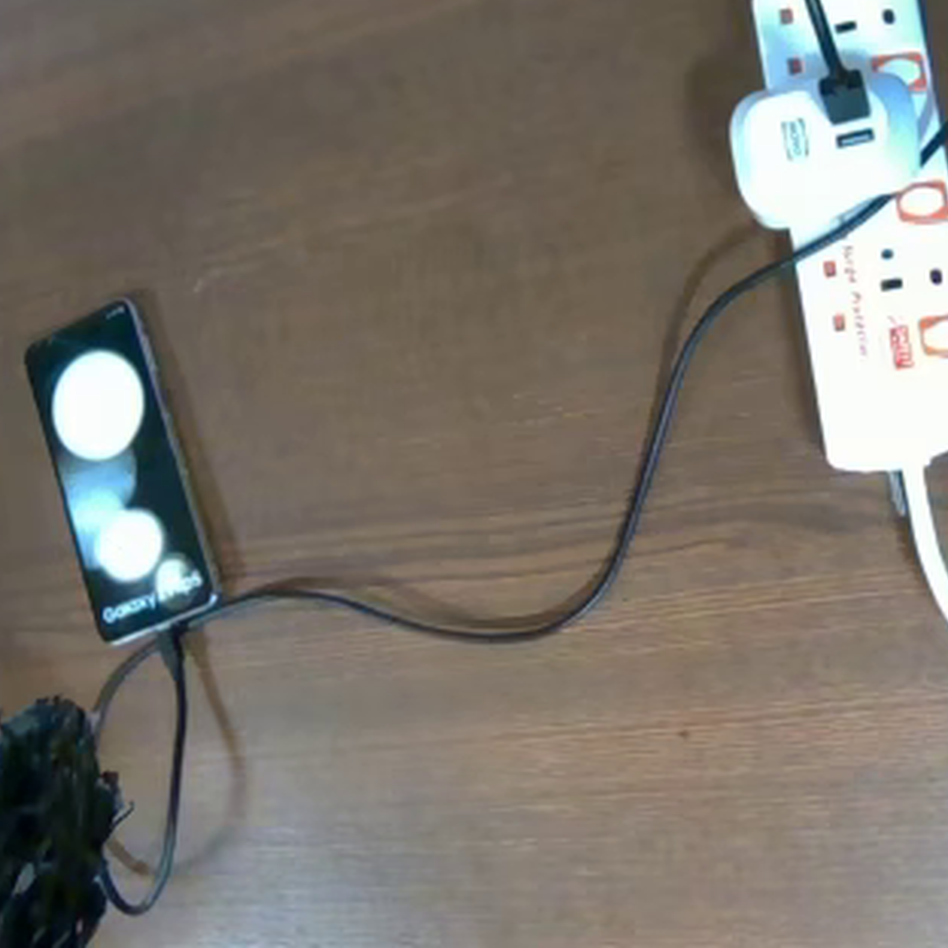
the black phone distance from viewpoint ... 506 mm.
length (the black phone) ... 165 mm.
